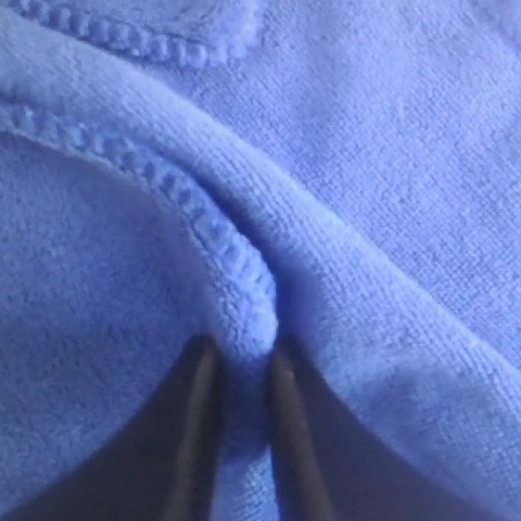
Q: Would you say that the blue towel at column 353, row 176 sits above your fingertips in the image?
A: Yes.
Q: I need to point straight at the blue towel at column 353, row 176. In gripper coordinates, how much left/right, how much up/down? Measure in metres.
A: Move the gripper 0.024 m to the right and 0.045 m up.
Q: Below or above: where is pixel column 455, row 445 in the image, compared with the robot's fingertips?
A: Pixel column 455, row 445 appears below the robot's fingertips in the image.
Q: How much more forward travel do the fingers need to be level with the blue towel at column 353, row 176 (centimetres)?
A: About 1.5 cm along the axis.
